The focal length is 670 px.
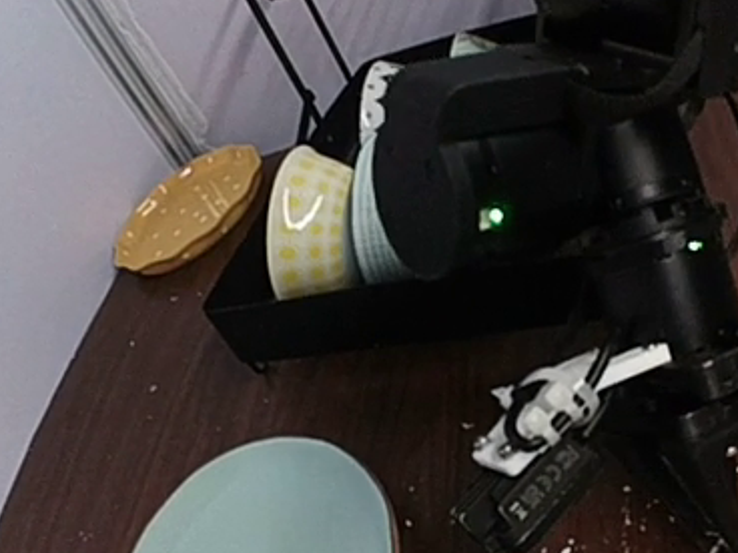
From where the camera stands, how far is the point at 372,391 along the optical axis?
43.1cm

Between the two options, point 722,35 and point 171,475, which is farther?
point 171,475

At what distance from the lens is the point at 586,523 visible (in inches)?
11.81

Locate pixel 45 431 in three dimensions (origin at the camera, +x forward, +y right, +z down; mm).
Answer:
(594, -317, 138)

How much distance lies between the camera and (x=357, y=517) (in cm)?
34.7

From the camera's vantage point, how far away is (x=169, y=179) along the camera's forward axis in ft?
2.657

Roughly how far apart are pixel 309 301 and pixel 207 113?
503 mm

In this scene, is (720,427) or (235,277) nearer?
(720,427)

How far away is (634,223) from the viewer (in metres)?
0.229

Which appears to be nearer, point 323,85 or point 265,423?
point 265,423

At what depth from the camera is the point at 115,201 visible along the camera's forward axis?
767 mm

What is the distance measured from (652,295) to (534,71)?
9.1 cm

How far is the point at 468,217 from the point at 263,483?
262 millimetres

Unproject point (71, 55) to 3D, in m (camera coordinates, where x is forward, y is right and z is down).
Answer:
(0.729, -0.357, -0.265)

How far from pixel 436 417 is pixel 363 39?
1.526 ft

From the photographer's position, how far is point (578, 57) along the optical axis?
21.7 centimetres

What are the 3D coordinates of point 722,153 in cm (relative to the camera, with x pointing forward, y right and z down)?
(44.4, 25.5, -9.7)

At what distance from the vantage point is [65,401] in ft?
2.004

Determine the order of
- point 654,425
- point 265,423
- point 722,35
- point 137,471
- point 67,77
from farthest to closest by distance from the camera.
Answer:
point 67,77 > point 137,471 > point 265,423 > point 654,425 > point 722,35

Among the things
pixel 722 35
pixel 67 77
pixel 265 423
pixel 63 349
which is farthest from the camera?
pixel 67 77

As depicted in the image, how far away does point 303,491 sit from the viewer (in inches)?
14.97

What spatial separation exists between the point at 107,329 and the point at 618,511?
0.543m

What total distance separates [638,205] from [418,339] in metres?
0.209
